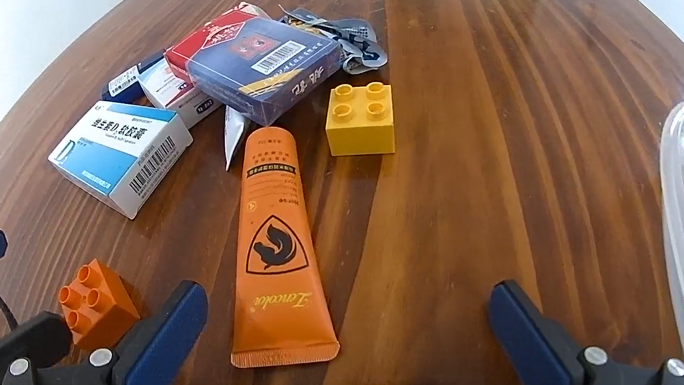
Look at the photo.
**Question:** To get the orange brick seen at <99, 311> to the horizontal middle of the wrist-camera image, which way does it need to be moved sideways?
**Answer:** Right.

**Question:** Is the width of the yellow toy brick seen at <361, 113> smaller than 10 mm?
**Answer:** No.

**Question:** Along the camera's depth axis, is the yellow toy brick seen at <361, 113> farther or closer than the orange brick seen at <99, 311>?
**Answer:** Farther.

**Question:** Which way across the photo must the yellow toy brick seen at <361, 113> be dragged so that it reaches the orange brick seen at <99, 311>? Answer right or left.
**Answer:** Left.

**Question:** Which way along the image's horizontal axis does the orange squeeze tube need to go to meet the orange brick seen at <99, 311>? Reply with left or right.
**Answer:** Left.

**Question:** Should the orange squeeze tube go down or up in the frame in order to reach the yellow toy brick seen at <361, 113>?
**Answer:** Up.

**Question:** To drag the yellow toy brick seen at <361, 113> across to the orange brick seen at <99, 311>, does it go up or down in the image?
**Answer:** Down.

